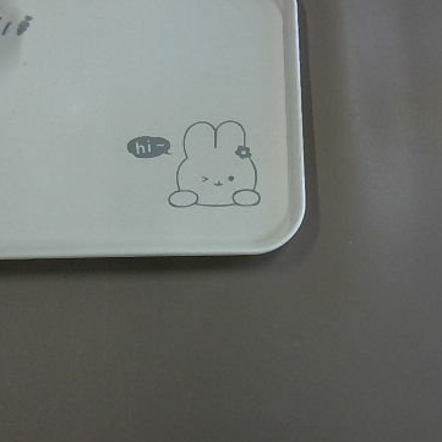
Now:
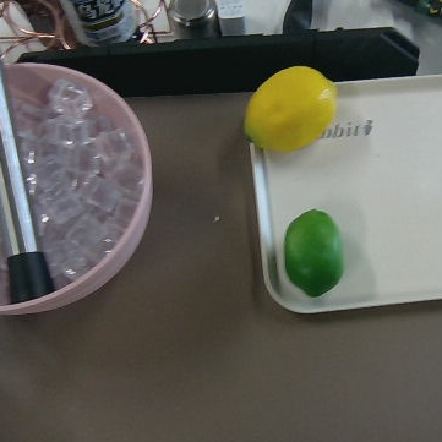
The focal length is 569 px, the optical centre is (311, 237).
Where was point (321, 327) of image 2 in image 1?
out of view
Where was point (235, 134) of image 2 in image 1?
out of view
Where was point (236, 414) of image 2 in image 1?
out of view
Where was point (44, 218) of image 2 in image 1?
out of view
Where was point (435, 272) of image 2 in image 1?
[53, 221]
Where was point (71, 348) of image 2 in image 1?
out of view
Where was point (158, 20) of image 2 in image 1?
out of view
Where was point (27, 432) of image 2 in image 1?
out of view
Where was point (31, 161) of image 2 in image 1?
out of view
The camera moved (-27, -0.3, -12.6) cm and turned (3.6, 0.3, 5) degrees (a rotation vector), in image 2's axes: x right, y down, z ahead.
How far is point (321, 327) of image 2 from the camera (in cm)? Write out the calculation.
Same point in image 1: out of view, so can't triangulate
Estimated depth ≈ 46.7 cm
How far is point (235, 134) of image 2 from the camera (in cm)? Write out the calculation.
Same point in image 1: out of view, so can't triangulate
Estimated depth ≈ 52.9 cm
